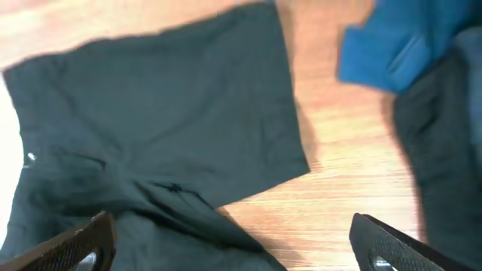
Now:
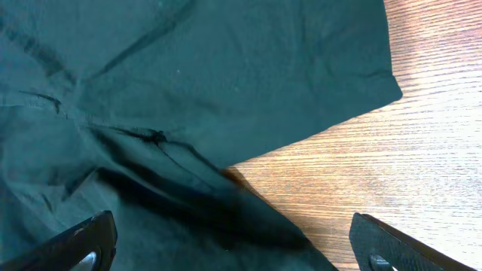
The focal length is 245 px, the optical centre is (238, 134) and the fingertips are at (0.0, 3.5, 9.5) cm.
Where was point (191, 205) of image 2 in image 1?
[196, 229]
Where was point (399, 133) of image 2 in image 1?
[314, 189]
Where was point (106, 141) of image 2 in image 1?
[142, 189]
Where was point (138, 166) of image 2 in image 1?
[162, 205]
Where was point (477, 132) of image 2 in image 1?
[356, 189]
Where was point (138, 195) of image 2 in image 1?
[164, 222]
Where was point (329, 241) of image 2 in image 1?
[280, 253]
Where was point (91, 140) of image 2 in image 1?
[131, 190]
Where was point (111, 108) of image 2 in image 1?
[146, 168]
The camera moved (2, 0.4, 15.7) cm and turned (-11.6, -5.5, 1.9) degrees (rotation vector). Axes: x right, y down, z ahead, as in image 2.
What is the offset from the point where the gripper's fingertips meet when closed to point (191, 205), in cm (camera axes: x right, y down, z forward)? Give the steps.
Match in image 1: (196, 229)
Lens distortion: small
With the camera's turn undone = (196, 229) rotated by (11.6, 5.5, -1.9) degrees = (224, 176)
Shift in x = 224 - 191 = 33 px
Pixels from centre = 224 - 238 = -14 px
Depth = (focal length * move right - pixels from centre * move ahead) / shift = (245 * 2 - (-14) * 15.7) / 33 = (490 - (-219.8)) / 33 = 709.8 / 33 = 21.5 cm
Right of the camera = (x - centre x) * depth / focal length = (191 - 238) * 21.5 / 245 = -4.1 cm
Down from the camera = (y - centre y) * depth / focal length = (205 - 134) * 21.5 / 245 = 6.2 cm
Offset = (right, down, depth) - fingertips = (-4.1, 6.2, 21.5) - (0.0, 3.5, 9.5) = (-4.1, 2.7, 12.0) cm
Is that point where the fingertips would close? no
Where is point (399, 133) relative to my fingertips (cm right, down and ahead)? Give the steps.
Match in image 1: (314, 189)
Lens distortion: small
With the camera's turn undone = (314, 189) rotated by (11.6, 5.5, -1.9) degrees = (340, 137)
Shift in x = 340 - 399 = -59 px
Pixels from centre = 340 - 238 = 102 px
Depth = (focal length * move right - pixels from centre * move ahead) / shift = (245 * 2 - 102 * 15.7) / (-59) = (490 - 1601.4) / (-59) = -1111.4 / (-59) = 18.8 cm
Right of the camera = (x - centre x) * depth / focal length = (399 - 238) * 18.8 / 245 = 12.4 cm
Down from the camera = (y - centre y) * depth / focal length = (133 - 134) * 18.8 / 245 = -0.1 cm
Offset = (right, down, depth) - fingertips = (12.4, -0.1, 18.8) - (0.0, 3.5, 9.5) = (12.4, -3.6, 9.3) cm
Is that point where the fingertips would close? no
